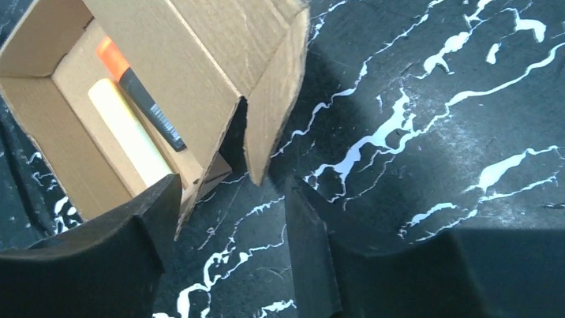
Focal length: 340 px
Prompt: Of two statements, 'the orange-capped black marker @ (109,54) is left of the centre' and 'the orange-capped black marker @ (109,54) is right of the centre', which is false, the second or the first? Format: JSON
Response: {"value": "the second"}

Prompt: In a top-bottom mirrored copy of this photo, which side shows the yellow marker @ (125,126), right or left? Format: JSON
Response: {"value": "left"}

